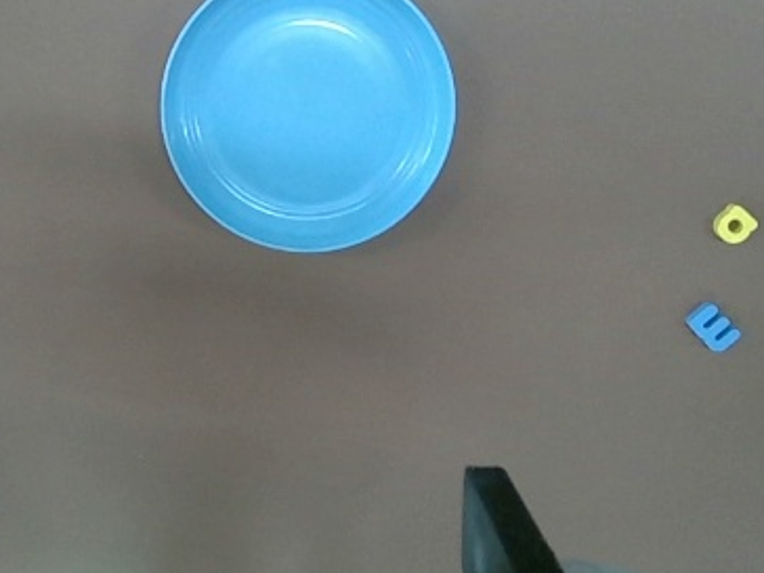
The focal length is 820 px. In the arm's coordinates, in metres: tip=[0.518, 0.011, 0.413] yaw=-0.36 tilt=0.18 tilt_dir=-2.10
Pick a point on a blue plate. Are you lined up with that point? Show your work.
Blue plate: pixel (309, 99)
Where the gripper would land: (279, 108)
Error right in the picture ≈ 0.021 m
Error up in the picture ≈ 0.006 m
Picture right, in the arm's axes = (cos(yaw), sin(yaw)) = (cos(-0.36), sin(-0.36)) = (0.936, -0.352)
Picture up, in the arm's axes = (-sin(yaw), cos(yaw)) = (0.352, 0.936)
Move = error right · picture right + error up · picture up = 0.021 · (0.936, -0.352) + 0.006 · (0.352, 0.936) = (0.022, -0.002) m
Goal = tip + move = (0.518, 0.011) + (0.022, -0.002) = (0.540, 0.009) m
Length of the move = √(0.022² + (-0.002)²) = 0.022 m
Lined up (within 0.02 m)? 0.022 ≥ 0.02, so no
